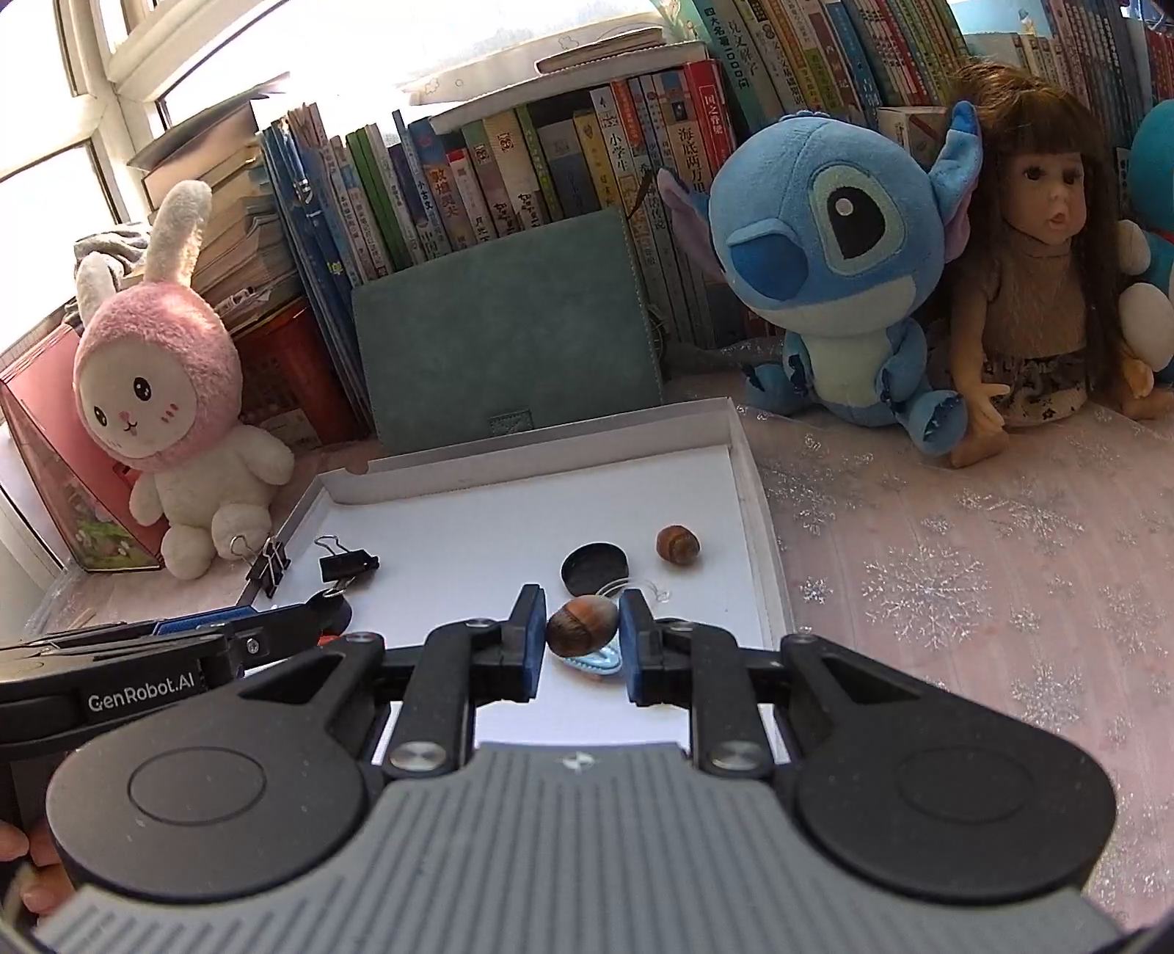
> The dark brown nut doesn't move, so does the black disc have to travel farther from the camera or closer to the camera to get to it? Format: JSON
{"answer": "closer"}
> Is the black disc too wide for fingers limited to a 5.4 cm opening? Format: JSON
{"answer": false}
